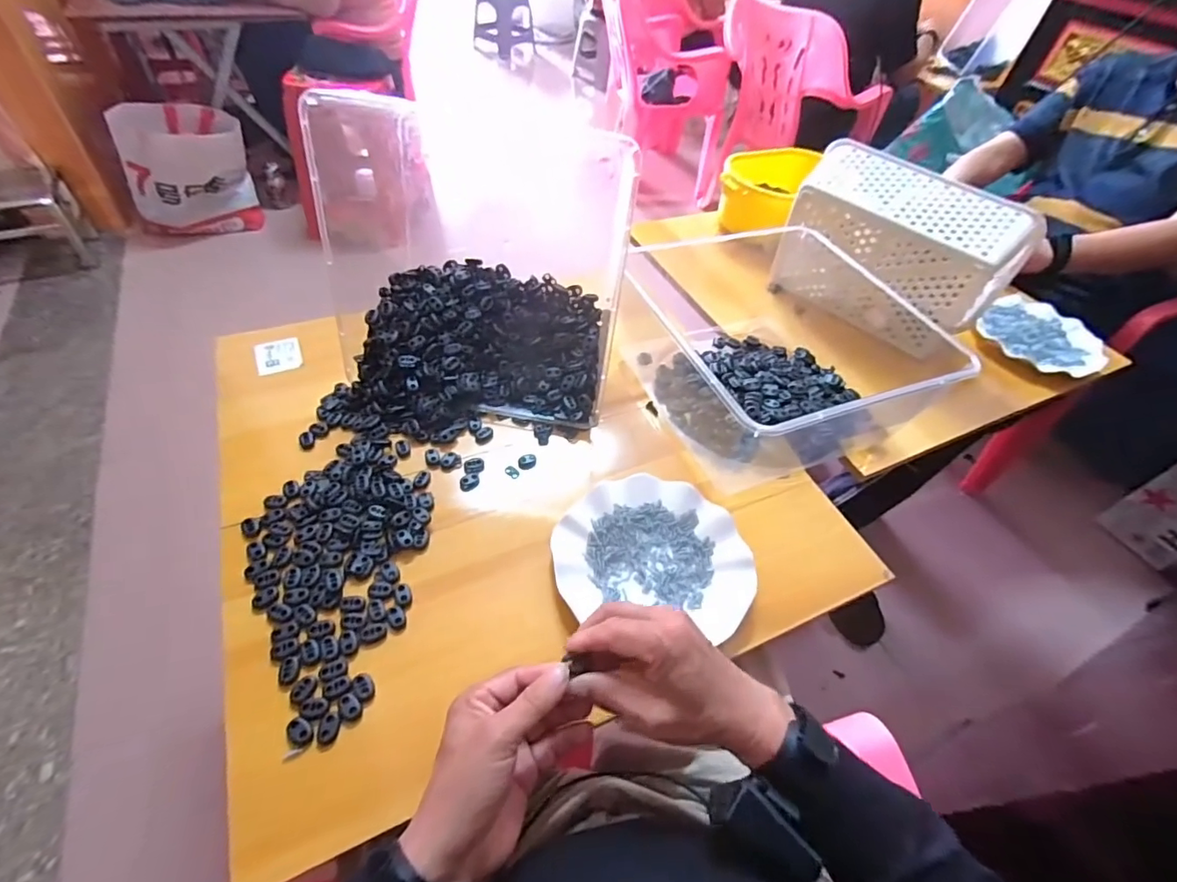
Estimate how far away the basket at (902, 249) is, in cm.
75.2
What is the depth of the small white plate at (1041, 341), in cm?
80.3
